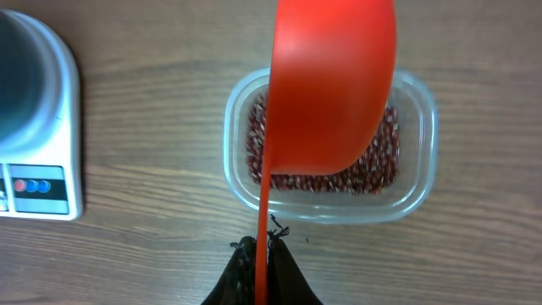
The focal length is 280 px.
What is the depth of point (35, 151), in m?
0.29
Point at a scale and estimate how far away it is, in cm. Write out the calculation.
Pixel: (40, 115)
Endpoints: (41, 23), (41, 219)
Size in the image = 219 - 23 = 196 px
Real size ≈ 20.9 cm
Distance = focal length · real size / size in the image = 280 · 20.9 / 196 = 29.9 cm
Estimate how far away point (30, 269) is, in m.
0.32
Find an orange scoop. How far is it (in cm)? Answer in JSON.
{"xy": [335, 35], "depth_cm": 9.0}
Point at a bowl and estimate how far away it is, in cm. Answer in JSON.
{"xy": [324, 207], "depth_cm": 23.6}
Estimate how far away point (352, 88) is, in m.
0.09
